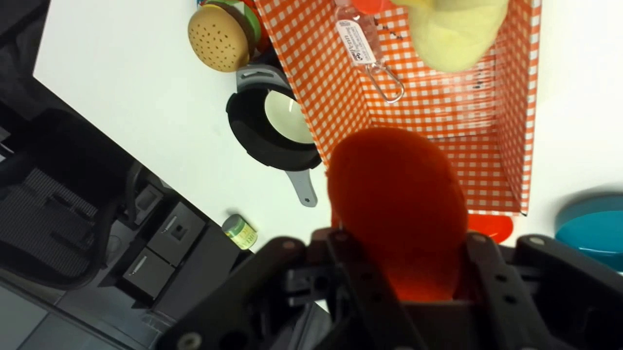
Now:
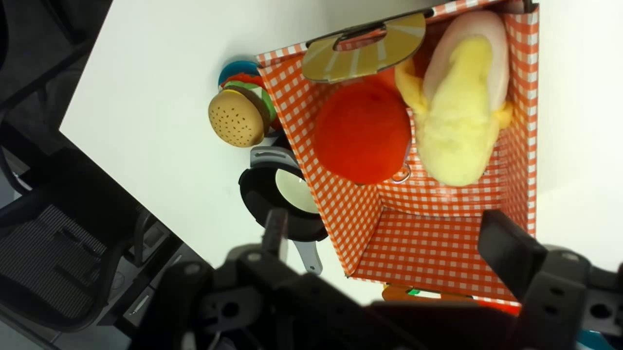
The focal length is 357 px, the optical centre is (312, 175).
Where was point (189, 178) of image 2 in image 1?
[175, 120]
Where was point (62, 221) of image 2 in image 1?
[51, 185]
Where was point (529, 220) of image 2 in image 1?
[528, 117]
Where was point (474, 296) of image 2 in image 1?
[469, 209]
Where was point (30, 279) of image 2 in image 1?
[25, 243]
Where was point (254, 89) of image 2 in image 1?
[235, 4]
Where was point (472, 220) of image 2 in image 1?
[467, 139]
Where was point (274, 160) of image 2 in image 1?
[262, 81]
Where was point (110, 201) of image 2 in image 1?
[98, 162]
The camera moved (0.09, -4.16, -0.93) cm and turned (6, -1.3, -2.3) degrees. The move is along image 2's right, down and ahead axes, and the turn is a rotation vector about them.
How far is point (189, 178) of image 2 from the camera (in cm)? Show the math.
Same point in image 1: (175, 120)
Lens distortion: small
Corrected for the turn = (175, 120) rotated by (-6, 1.3, 2.3) degrees = (187, 153)
Shift in y = 153 - 178 = -25 px
Pixels from centre = 153 - 175 = -22 px
Depth = (focal length × move down - pixels from centre × move ahead) / shift = (357 × (-4.16) - (-22) × (-0.93)) / (-25) = (-1485.12 - 20.46) / (-25) = -1505.58 / (-25) = 60.2 cm
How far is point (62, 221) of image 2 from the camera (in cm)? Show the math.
Same point in image 1: (51, 185)
Lens distortion: small
Corrected for the turn = (51, 185) rotated by (-6, 1.3, 2.3) degrees = (61, 212)
Shift in y = 212 - 221 = -9 px, too small to triangulate
Depth ≈ 158.1 cm
